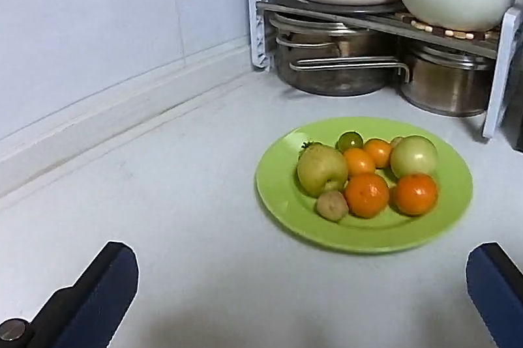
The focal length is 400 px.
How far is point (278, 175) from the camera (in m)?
0.406
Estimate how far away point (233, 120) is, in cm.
53.5
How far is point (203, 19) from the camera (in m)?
0.582
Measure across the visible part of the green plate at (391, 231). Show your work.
Actual size ~ 21.4 cm
Edge pixels: (256, 179), (471, 192)
Apparent size = sqrt((471 - 256)**2 + (192 - 179)**2) = 215 px
